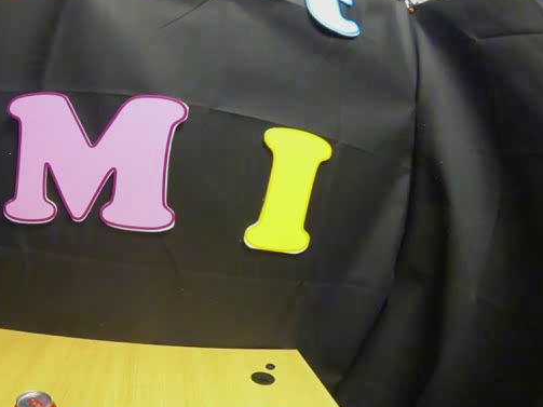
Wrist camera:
the spot at (302, 367) depth from viewpoint ... 80.7cm
the spot at (286, 344) vs the spot at (224, 24) farther ... The spot at (286, 344)
the spot at (50, 135) depth ... 57.8cm
estimated 3D distance, the spot at (50, 135) to the spot at (176, 99) ... 26.6cm
distance from camera to the spot at (11, 242) ... 57.6cm
